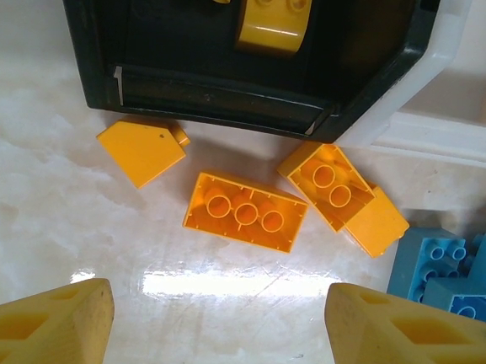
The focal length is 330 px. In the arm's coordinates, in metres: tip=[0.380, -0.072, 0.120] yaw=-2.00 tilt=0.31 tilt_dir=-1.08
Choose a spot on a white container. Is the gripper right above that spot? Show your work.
White container: pixel (440, 120)
Going straight down, the gripper lands at: (189, 208)
Error right in the picture ≈ 0.119 m
Error up in the picture ≈ 0.047 m
Picture right, in the arm's axes = (cos(yaw), sin(yaw)) = (cos(-2.00), sin(-2.00)) = (-0.416, -0.909)
Picture up, in the arm's axes = (-sin(yaw), cos(yaw)) = (0.909, -0.416)
Move = error right * picture right + error up * picture up = 0.119 * (-0.416, -0.909) + 0.047 * (0.909, -0.416) = (-0.007, -0.128) m
Goal = tip + move = (0.380, -0.072) + (-0.007, -0.128) = (0.373, -0.200) m
Distance to move = sqrt((-0.007)^2 + (-0.128)^2) = 0.128 m
Lined up (within 0.02 m)? 0.128 >= 0.02, so no
